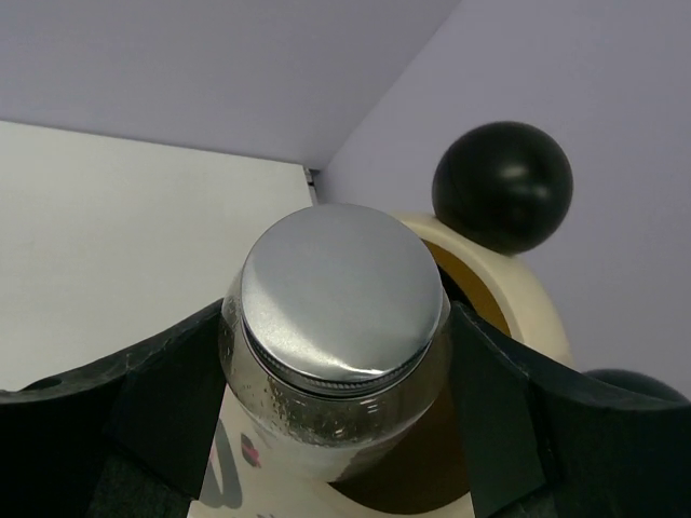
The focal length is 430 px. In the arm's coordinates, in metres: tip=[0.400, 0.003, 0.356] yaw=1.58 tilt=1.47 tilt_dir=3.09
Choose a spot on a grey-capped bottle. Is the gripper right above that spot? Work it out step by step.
Grey-capped bottle: pixel (337, 297)
Spot straight below the gripper: (338, 310)
Gap right in the image ≈ -0.020 m
Gap up in the image ≈ -0.017 m, ignoring height (the point only appears above the landing spot because of the viewpoint)
Image right, in the arm's axes = (cos(yaw), sin(yaw)) = (cos(1.58), sin(1.58)) = (-0.009, 1.000)
Image up, in the arm's axes = (-sin(yaw), cos(yaw)) = (-1.000, -0.009)
Move = gap right × image right + gap up × image up = -0.020 × (-0.009, 1.000) + (-0.017) × (-1.000, -0.009) = (0.017, -0.020) m
Target = tip + move = (0.400, 0.003) + (0.017, -0.020) = (0.417, -0.017) m
Length of the move = √(0.017² + (-0.020)²) = 0.026 m
Lined up (within 0.02 m)? 0.026 ≥ 0.02, so no
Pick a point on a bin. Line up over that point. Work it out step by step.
Bin: pixel (534, 308)
Spot straight below the gripper: (338, 310)
Gap right in the image ≈ 0.114 m
Gap up in the image ≈ 0.031 m
Image right, in the arm's axes = (cos(yaw), sin(yaw)) = (cos(1.58), sin(1.58)) = (-0.009, 1.000)
Image up, in the arm's axes = (-sin(yaw), cos(yaw)) = (-1.000, -0.009)
Move = gap right × image right + gap up × image up = 0.114 × (-0.009, 1.000) + 0.031 × (-1.000, -0.009) = (-0.032, 0.114) m
Target = tip + move = (0.400, 0.003) + (-0.032, 0.114) = (0.368, 0.117) m
Length of the move = √((-0.032)² + 0.114²) = 0.118 m
Lined up before the move (within 0.02 m)? 0.118 ≥ 0.02, so no
